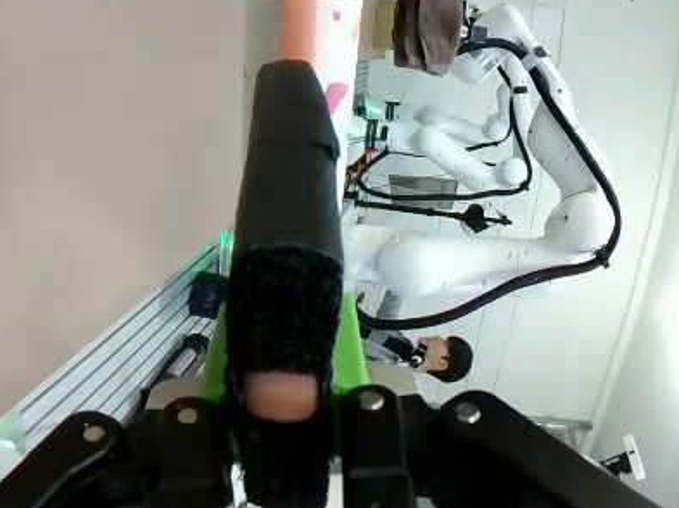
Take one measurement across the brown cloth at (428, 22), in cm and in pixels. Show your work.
Actual span ≈ 10.1 cm
Edge pixels: (394, 18), (459, 26)
Span in the image = sqrt((459 - 394)^2 + (26 - 18)^2) = 65 px
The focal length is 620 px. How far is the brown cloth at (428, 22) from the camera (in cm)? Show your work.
Distance = focal length * actual span / span in the image = 620 * 10.1 / 65 = 96.3 cm
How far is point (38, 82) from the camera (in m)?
0.32
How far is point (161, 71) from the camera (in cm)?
46.8
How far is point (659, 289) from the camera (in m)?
3.43
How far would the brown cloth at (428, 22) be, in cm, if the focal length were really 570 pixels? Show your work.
Distance = focal length * actual span / span in the image = 570 * 10.1 / 65 = 88.6 cm
